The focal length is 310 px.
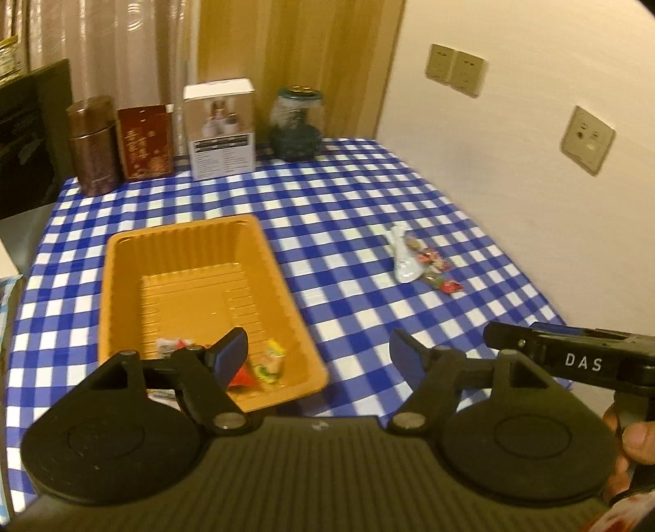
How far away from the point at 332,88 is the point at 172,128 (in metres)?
0.409

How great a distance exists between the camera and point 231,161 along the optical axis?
58.6cm

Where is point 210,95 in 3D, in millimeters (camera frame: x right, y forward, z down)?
(-200, 479, -302)

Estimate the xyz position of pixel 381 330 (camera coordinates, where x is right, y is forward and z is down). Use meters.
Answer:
(0.080, 0.378, 0.092)

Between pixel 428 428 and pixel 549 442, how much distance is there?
0.029m

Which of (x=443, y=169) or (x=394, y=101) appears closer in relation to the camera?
(x=443, y=169)

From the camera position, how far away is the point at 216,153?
1.842 feet

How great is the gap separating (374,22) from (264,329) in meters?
0.753

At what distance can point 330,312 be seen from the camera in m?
0.392

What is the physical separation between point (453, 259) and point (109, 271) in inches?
20.66

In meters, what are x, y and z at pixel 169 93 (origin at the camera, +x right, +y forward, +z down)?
(-0.725, 1.194, -0.805)

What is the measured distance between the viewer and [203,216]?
0.505 m

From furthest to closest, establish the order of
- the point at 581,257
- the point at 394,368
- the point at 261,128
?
1. the point at 261,128
2. the point at 581,257
3. the point at 394,368

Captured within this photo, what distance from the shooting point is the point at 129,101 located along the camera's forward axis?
112.3cm

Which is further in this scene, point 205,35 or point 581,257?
point 205,35

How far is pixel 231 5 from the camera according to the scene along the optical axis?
454 millimetres

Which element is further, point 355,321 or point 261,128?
point 261,128

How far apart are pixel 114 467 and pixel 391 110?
2.898ft

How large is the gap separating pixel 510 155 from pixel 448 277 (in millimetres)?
274

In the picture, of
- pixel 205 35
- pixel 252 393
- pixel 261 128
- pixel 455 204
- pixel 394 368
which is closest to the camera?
pixel 252 393

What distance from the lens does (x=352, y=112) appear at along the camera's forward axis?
2.528 ft

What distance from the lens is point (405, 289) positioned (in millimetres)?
436

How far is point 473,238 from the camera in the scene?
555mm
